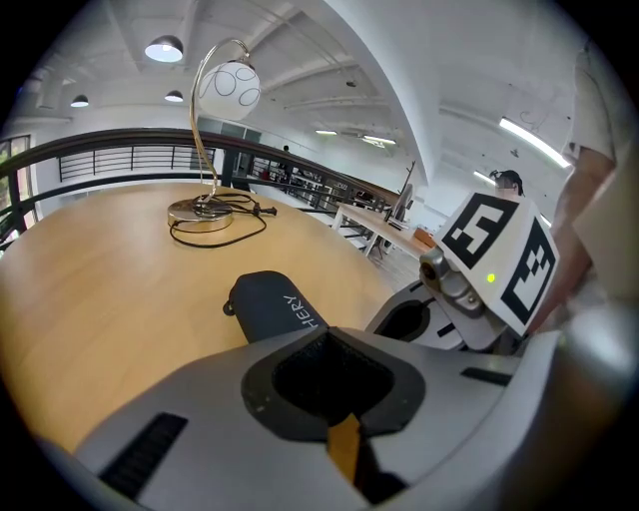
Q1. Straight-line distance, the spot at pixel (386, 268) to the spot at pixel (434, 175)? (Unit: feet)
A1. 13.4 feet.

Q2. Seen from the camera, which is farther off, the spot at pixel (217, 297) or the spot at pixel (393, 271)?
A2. The spot at pixel (393, 271).

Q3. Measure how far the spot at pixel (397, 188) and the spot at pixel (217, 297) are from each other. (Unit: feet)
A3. 19.3 feet.

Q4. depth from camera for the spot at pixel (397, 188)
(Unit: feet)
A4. 15.5 feet.

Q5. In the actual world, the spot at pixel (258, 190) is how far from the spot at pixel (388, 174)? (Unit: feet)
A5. 15.3 feet.

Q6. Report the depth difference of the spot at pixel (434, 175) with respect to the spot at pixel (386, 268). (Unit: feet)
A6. 4.5 feet.

